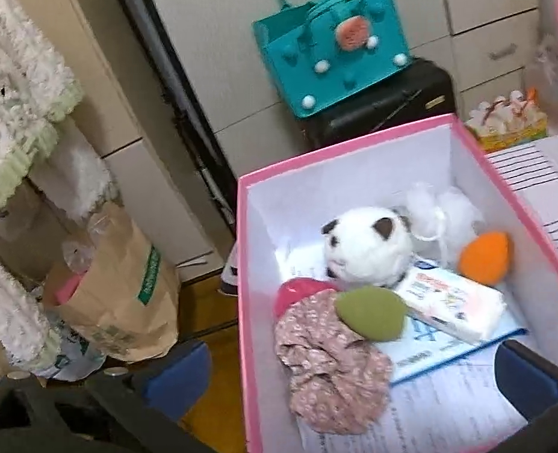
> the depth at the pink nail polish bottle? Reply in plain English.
There isn't a pink nail polish bottle in this view.
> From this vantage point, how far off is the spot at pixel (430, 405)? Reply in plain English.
From where the picture was taken, the spot at pixel (430, 405) is about 30.2 cm away.
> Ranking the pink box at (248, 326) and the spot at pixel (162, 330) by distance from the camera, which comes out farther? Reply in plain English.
Of the two, the pink box at (248, 326) and the spot at pixel (162, 330), the farther is the spot at pixel (162, 330).
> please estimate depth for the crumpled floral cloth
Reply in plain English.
Relative to the camera, the crumpled floral cloth sits at a depth of 31.5 cm.
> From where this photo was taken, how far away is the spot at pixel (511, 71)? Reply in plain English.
In camera coordinates, the spot at pixel (511, 71) has a depth of 121.1 cm.
